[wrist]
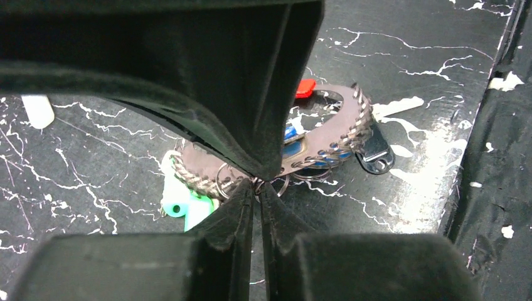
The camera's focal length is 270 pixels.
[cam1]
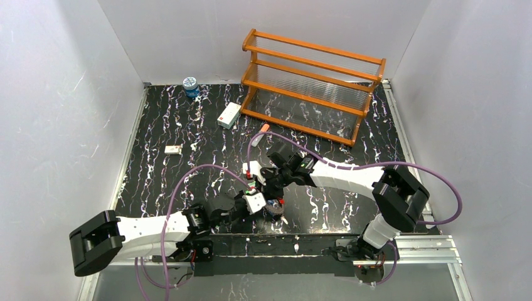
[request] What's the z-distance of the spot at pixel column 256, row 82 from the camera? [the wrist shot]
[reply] The range from the camera to the spot at pixel column 256, row 82 is 3.4 in.
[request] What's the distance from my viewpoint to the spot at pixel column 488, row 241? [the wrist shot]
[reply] The range from the camera to the spot at pixel column 488, row 241 is 6.2 in.
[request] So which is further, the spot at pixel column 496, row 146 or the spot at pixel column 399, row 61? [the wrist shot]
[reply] When the spot at pixel column 496, row 146 and the spot at pixel column 399, row 61 are compared by camera distance, the farther is the spot at pixel column 399, row 61.
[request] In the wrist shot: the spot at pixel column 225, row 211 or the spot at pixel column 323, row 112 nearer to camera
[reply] Checking the spot at pixel column 225, row 211 against the spot at pixel column 323, row 112, the one with less depth is the spot at pixel column 225, row 211.
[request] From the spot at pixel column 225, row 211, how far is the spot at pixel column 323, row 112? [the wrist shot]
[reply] From the spot at pixel column 225, row 211 to the spot at pixel column 323, row 112 it is 5.1 in.
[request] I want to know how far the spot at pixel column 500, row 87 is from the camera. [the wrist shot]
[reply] Seen from the camera, the spot at pixel column 500, row 87 lies at a depth of 6.9 in.
